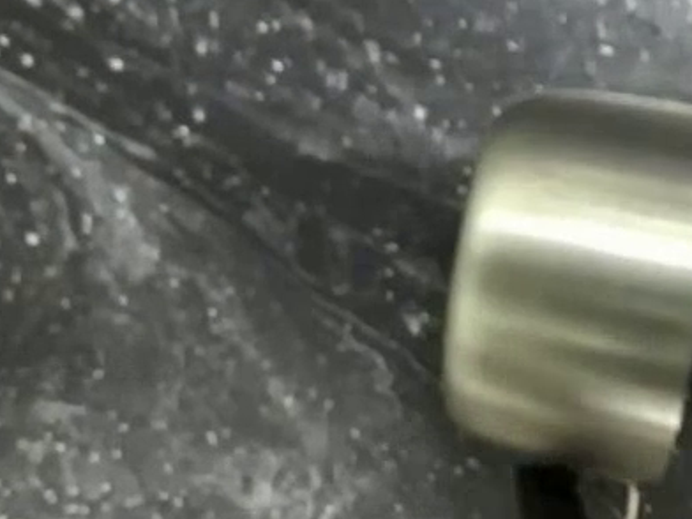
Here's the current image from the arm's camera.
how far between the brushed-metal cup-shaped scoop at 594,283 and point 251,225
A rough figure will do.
0.06 meters.
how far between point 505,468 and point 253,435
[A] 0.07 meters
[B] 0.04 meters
[B] 0.04 meters
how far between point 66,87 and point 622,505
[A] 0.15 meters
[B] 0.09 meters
[B] 0.09 meters
